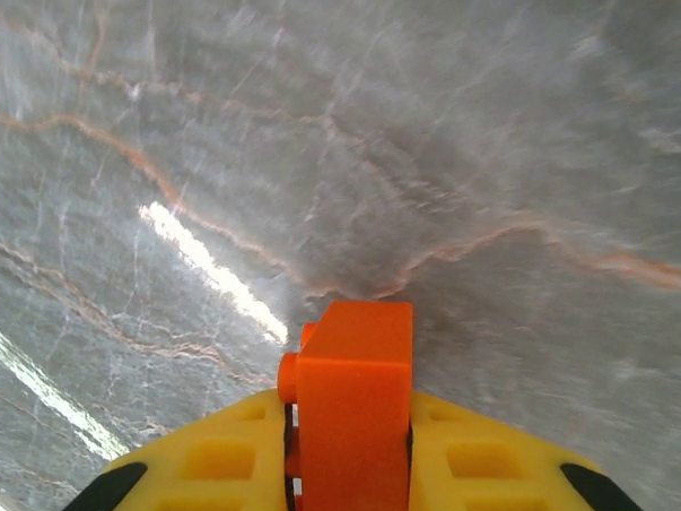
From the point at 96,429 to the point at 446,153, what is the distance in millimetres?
125

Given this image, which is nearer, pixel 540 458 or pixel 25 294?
pixel 540 458

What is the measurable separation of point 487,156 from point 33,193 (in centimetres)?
11.8

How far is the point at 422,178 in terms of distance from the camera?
106 millimetres

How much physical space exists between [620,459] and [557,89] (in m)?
0.095

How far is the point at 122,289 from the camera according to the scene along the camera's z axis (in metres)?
0.121

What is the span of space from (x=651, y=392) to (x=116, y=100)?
0.154 meters

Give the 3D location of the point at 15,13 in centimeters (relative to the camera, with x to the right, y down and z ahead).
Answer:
(-8.1, -6.0, 11.0)

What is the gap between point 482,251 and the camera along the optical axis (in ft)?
0.353

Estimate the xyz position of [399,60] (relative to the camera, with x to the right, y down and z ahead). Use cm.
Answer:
(1.4, -4.5, 10.1)

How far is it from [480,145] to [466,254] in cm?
2.6

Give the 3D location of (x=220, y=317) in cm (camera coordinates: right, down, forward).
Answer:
(-3.2, 1.6, 11.9)

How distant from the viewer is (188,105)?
0.109 metres

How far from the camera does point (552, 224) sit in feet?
0.342

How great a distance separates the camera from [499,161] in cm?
10.3

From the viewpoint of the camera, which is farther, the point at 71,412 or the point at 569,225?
the point at 71,412

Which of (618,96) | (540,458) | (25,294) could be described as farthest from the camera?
(25,294)

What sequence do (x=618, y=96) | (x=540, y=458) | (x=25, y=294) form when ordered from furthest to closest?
(x=25, y=294) → (x=618, y=96) → (x=540, y=458)

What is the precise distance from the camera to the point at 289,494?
0.081m

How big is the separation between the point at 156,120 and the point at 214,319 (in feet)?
0.175

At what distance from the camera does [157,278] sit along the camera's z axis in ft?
0.391

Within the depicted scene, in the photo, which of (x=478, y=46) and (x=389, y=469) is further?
(x=478, y=46)

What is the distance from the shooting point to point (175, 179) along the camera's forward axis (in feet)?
0.372
